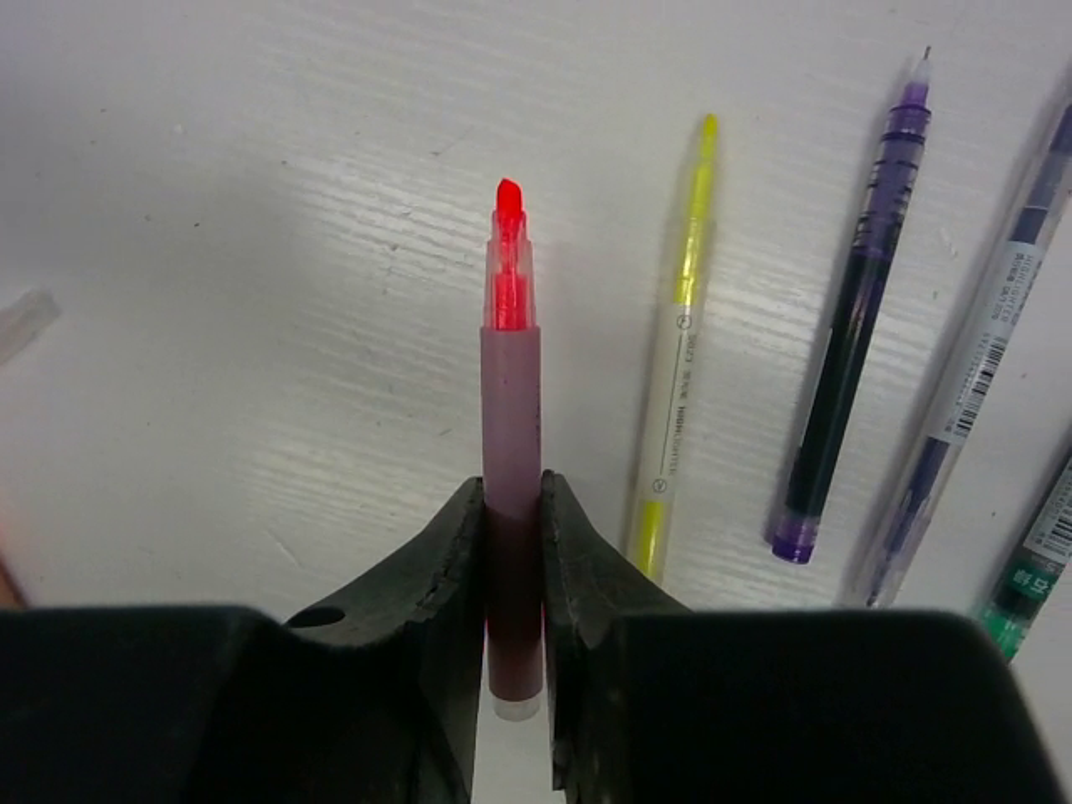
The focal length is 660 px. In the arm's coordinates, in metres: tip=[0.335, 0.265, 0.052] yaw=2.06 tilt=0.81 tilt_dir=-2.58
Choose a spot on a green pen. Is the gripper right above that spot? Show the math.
Green pen: at (1032, 570)
Going straight down, the gripper lands at: (515, 492)
Error right in the image ~ 0.123 m
Error up in the image ~ -0.022 m
Image right, in the arm's axes = (cos(yaw), sin(yaw)) = (cos(2.06), sin(2.06)) = (-0.470, 0.883)
Image up, in the arm's axes = (-sin(yaw), cos(yaw)) = (-0.883, -0.470)
Move = error right * image right + error up * image up = 0.123 * (-0.470, 0.883) + (-0.022) * (-0.883, -0.470) = (-0.038, 0.119) m
Goal = tip + move = (0.335, 0.265) + (-0.038, 0.119) = (0.297, 0.384) m
Length of the move = sqrt((-0.038)**2 + 0.119**2) = 0.125 m
Lined up (within 0.02 m)? 0.125 >= 0.02, so no
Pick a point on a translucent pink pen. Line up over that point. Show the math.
Translucent pink pen: at (508, 334)
Going straight down, the gripper lands at: (515, 492)
Error right in the image ~ 0.001 m
Error up in the image ~ 0.034 m
Image right, in the arm's axes = (cos(yaw), sin(yaw)) = (cos(2.06), sin(2.06)) = (-0.470, 0.883)
Image up, in the arm's axes = (-sin(yaw), cos(yaw)) = (-0.883, -0.470)
Move = error right * image right + error up * image up = 0.001 * (-0.470, 0.883) + 0.034 * (-0.883, -0.470) = (-0.030, -0.015) m
Goal = tip + move = (0.335, 0.265) + (-0.030, -0.015) = (0.305, 0.250) m
Length of the move = sqrt((-0.030)**2 + (-0.015)**2) = 0.034 m
Lined up before moving (within 0.02 m)? 0.034 >= 0.02, so no
